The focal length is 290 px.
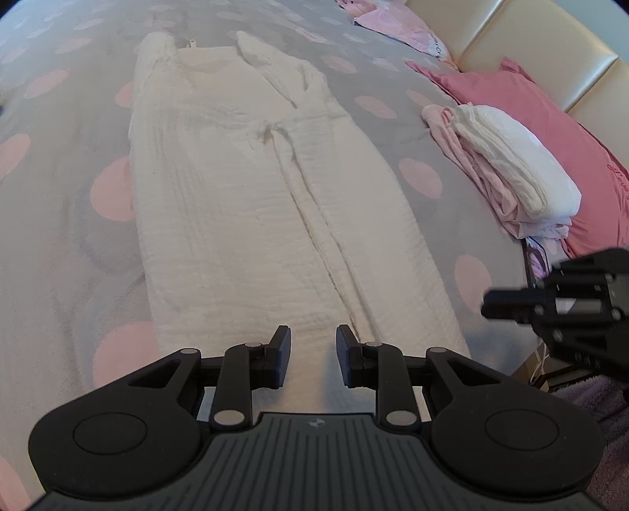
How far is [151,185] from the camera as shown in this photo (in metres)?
0.179

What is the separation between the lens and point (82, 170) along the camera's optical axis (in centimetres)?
19.0

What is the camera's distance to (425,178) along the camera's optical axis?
0.357 m

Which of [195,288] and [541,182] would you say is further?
[541,182]

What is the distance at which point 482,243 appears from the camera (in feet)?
1.125

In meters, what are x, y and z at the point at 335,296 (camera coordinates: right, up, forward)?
(0.012, -0.023, 0.200)

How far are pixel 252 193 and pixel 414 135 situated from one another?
0.310 metres

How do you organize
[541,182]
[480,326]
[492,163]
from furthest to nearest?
[492,163], [541,182], [480,326]

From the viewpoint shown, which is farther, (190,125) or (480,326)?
(480,326)

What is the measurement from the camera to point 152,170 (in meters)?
0.185

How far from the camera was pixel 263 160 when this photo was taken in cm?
23.9

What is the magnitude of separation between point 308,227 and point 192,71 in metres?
0.291

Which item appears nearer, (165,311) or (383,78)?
(165,311)

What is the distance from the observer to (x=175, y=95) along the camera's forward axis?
0.734 ft

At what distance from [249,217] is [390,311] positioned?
4.79 inches

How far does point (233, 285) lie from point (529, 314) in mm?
214

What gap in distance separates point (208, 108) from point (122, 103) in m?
0.118

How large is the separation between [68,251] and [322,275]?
0.640ft

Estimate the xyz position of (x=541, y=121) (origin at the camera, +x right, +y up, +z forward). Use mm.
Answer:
(571, 360, 519)

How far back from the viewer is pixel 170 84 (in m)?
0.224

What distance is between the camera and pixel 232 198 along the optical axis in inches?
8.37

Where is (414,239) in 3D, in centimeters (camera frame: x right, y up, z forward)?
(8.4, 2.0, 24.2)

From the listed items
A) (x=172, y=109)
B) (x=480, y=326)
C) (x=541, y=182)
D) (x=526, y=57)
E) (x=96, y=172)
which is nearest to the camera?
(x=96, y=172)
